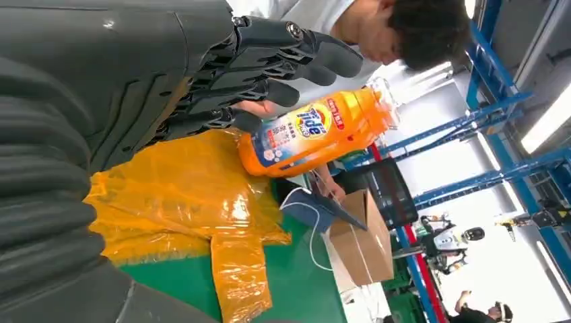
The surface at (376, 106) lies at roughly 17.9 inches from the camera.
In this photo, of the surface at (342, 178) and the surface at (264, 149), the one closer to the camera is the surface at (264, 149).
The camera depth at the surface at (363, 274) is 30.6 inches.
